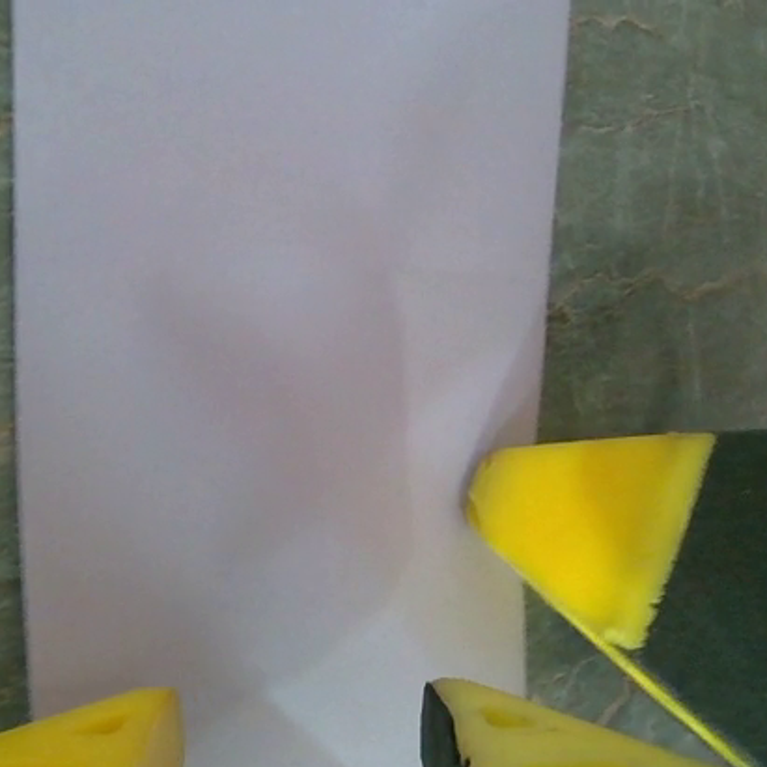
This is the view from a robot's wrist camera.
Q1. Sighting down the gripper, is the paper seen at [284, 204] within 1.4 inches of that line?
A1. no

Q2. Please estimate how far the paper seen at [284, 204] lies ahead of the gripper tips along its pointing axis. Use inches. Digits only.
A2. 1.8

